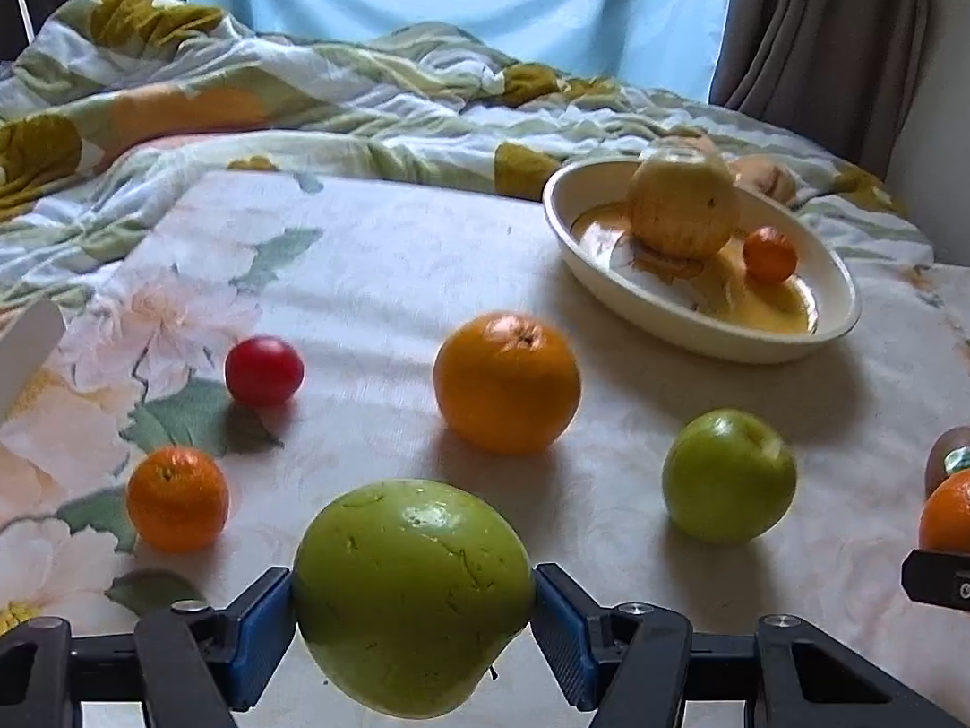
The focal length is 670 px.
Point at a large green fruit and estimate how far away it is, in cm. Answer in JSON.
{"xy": [414, 591], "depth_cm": 11.6}
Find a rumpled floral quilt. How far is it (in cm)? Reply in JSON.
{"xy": [11, 160], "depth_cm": 75.2}
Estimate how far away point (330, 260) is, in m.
0.34
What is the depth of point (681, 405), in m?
0.28
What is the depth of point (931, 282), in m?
0.40
